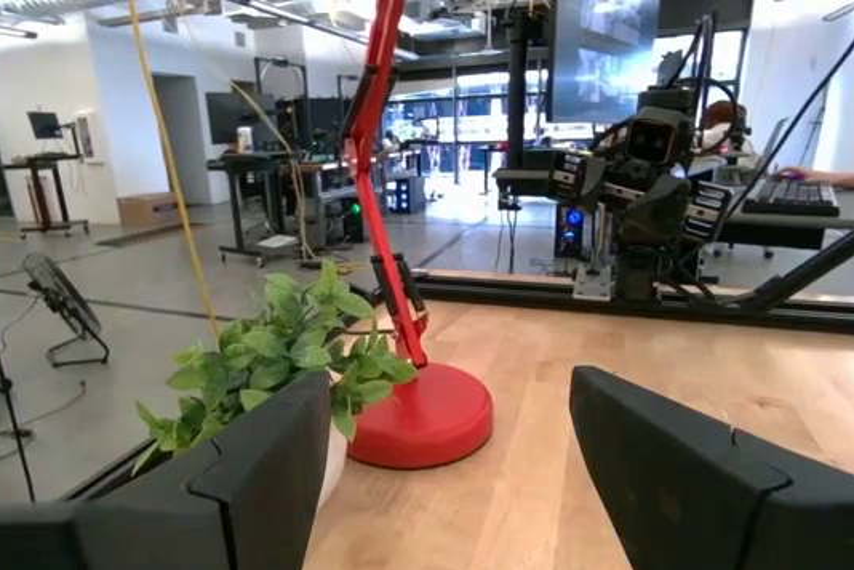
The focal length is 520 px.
left or right from the gripper to the plant: Left
the plant along-axis offset from the fingertips: 168 millimeters
